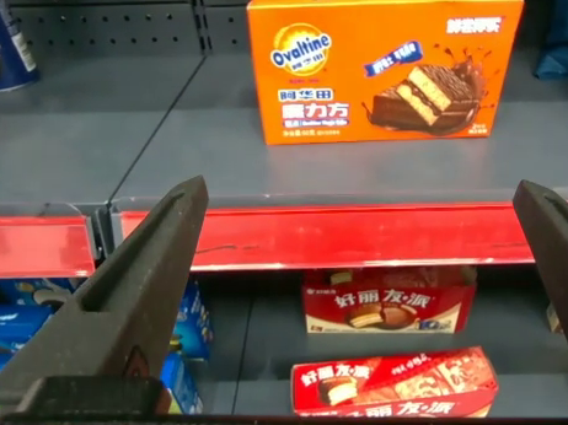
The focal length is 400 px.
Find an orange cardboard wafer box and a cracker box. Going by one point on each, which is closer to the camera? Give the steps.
Orange cardboard wafer box: at (381, 60), depth ≈ 28.5 cm
Cracker box: at (426, 383), depth ≈ 48.8 cm
Compare the depths: 28.5 < 48.8
Answer: orange cardboard wafer box
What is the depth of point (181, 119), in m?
0.36
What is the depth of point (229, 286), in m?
0.74
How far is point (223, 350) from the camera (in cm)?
64.8
